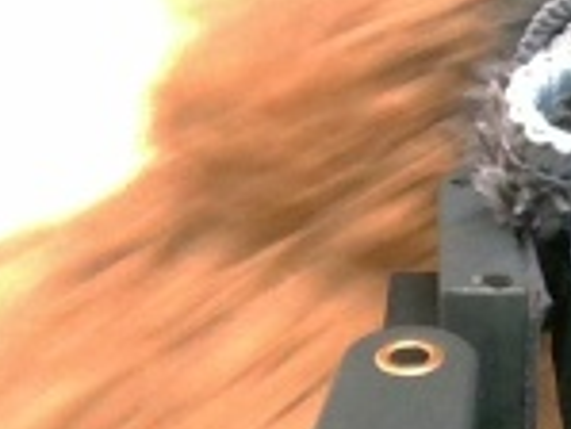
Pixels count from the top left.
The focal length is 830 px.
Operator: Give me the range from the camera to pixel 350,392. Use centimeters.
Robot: 7.2
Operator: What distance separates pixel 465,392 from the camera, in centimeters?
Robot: 7.0
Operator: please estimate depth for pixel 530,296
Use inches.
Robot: 3.3
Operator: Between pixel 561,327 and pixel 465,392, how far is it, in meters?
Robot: 0.030
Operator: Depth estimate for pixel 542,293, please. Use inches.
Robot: 3.4
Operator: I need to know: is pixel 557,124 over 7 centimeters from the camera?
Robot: Yes
